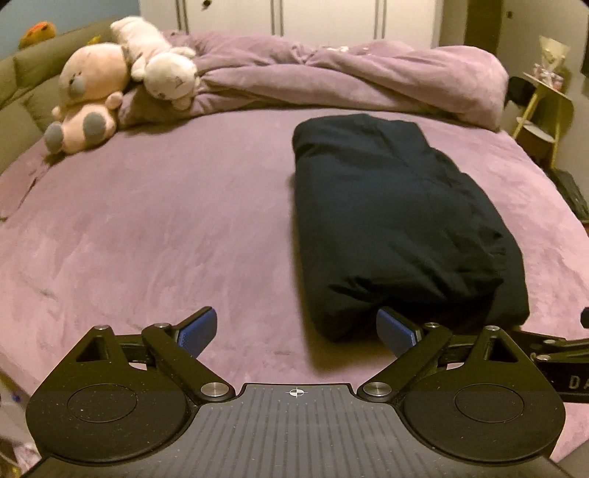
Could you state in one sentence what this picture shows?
The picture shows a black robotic gripper above a pinkish-purple bed on which a dark folded garment and some plush toys are lying.
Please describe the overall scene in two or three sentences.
A bed covered with a pinkish-purple sheet fills most of the view, with a dark garment folded on it and a bunched blanket along the far side. Plush toys rest at the upper left beside a green cushioned headboard. A black two-fingered gripper occupies the foreground.
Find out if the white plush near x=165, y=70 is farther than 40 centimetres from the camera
yes
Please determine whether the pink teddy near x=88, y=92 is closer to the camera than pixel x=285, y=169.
no
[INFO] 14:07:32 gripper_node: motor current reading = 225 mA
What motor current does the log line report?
The reported motor current is 225 mA.
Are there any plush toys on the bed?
Yes, there are plush toys on the bed.
